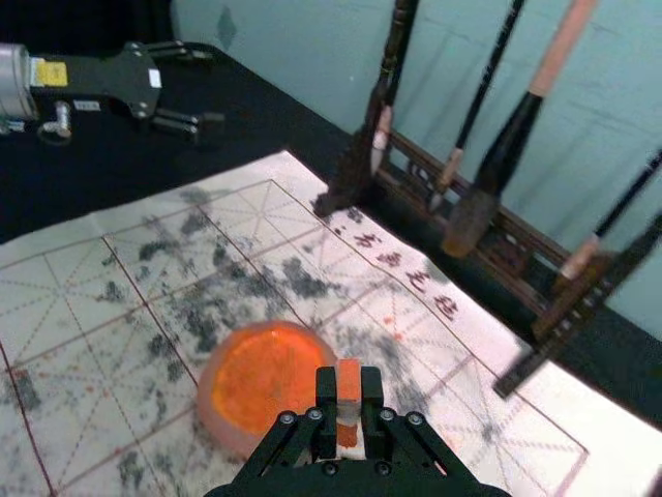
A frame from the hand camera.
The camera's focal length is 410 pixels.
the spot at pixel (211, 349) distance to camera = 320 mm
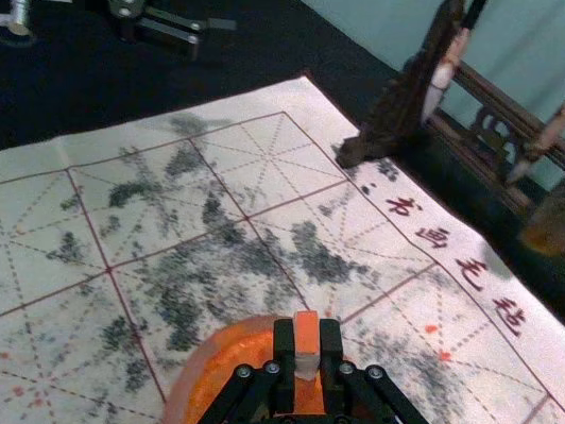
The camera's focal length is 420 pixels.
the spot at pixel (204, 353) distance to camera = 225 mm
